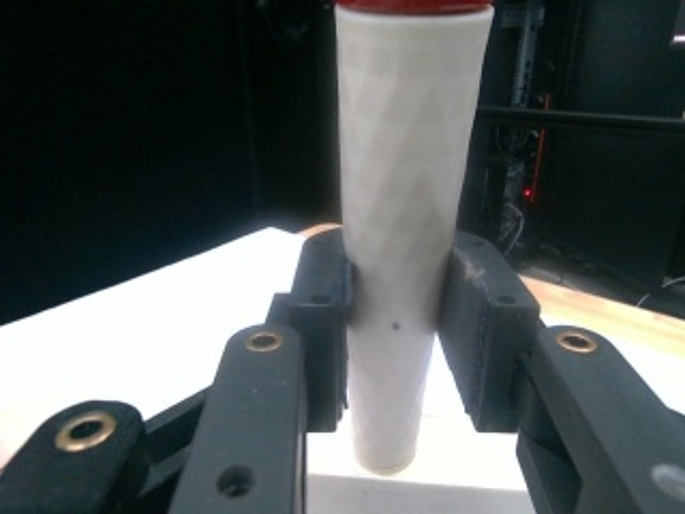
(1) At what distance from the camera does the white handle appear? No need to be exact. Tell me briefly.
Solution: About 79 millimetres.
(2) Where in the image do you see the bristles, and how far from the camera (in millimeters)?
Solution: I don't see any bristles in this image.
